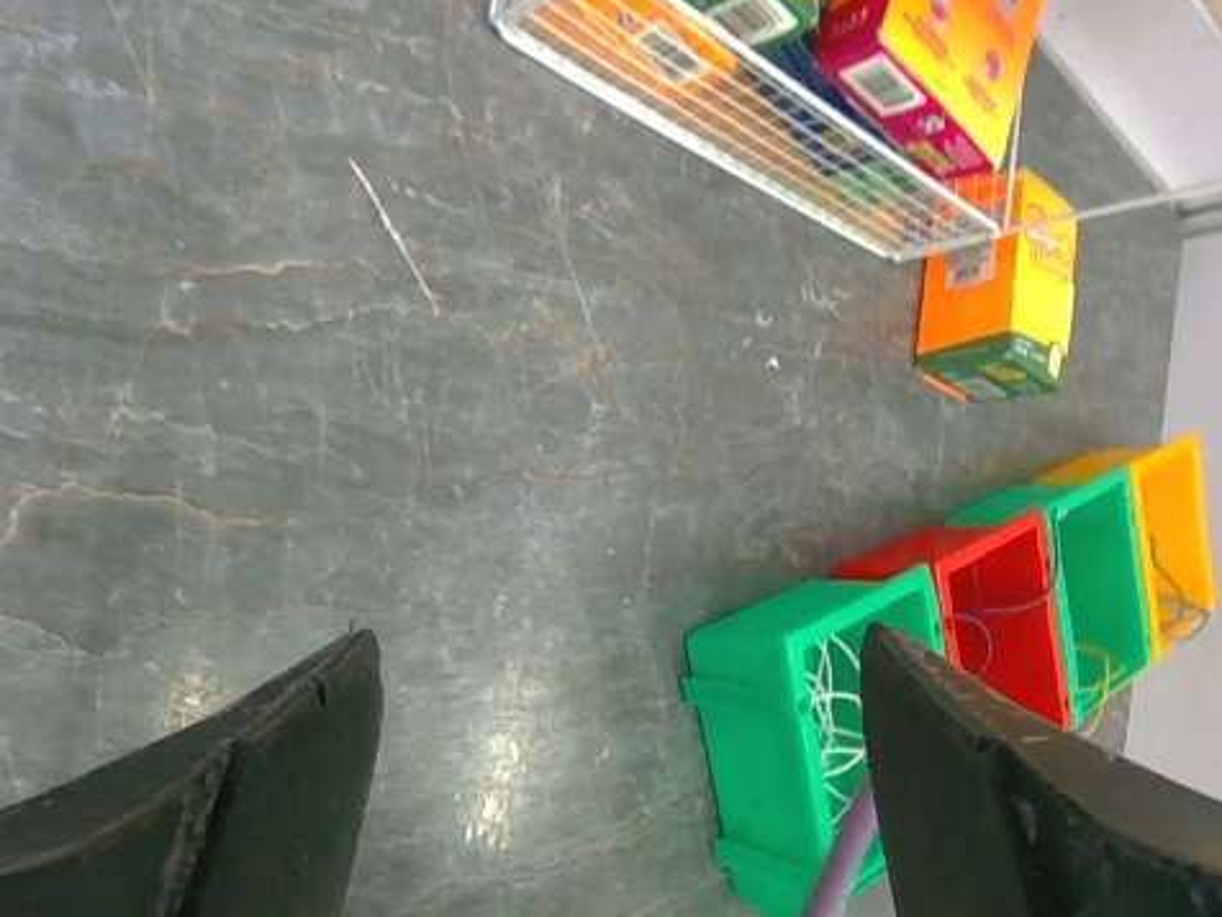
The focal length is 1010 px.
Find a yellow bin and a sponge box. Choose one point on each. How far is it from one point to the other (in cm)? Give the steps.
Yellow bin: at (1171, 520), depth ≈ 76.3 cm
Sponge box: at (994, 314), depth ≈ 60.7 cm
Offset across the image ≈ 22.8 cm
Depth offset = 76.3 − 60.7 = 15.6 cm
Distance = √(offset across the image² + depth offset²) = √(22.8² + 15.6²) = 27.6 cm
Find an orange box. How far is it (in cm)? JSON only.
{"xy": [928, 32], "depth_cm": 45.8}
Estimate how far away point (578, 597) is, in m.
0.473
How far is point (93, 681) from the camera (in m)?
0.340
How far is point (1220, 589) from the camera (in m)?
0.861
